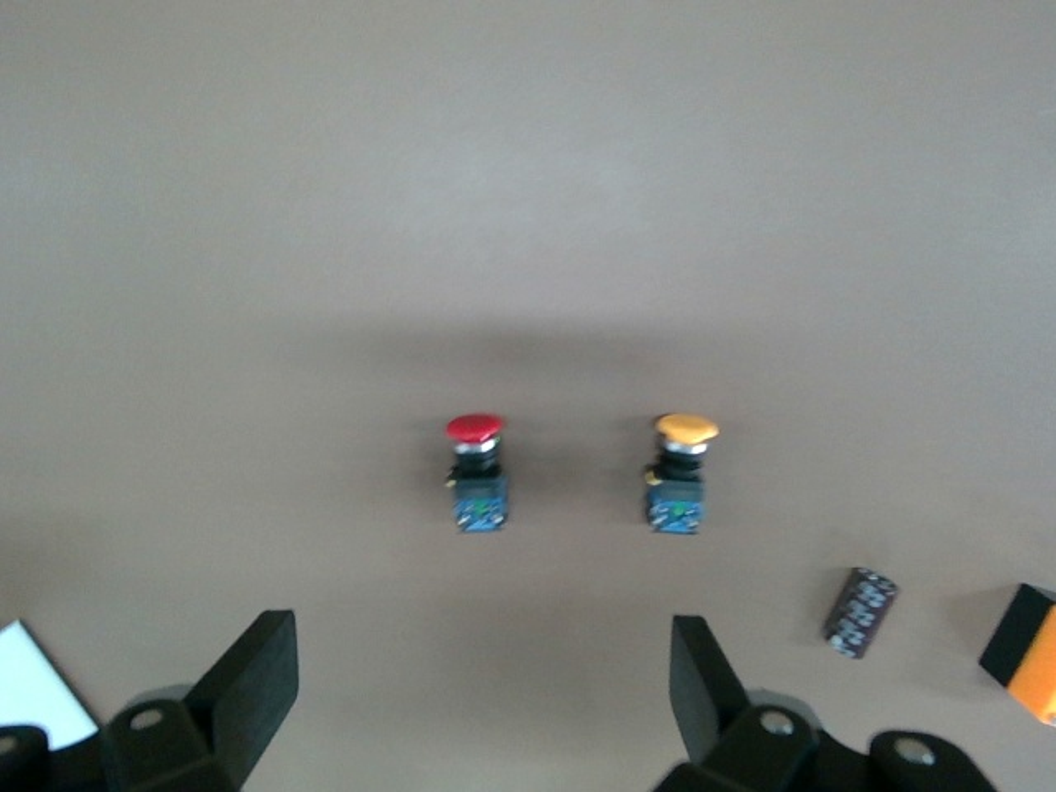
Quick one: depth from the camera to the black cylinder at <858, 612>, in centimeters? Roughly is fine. 47
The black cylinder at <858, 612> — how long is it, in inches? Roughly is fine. 3
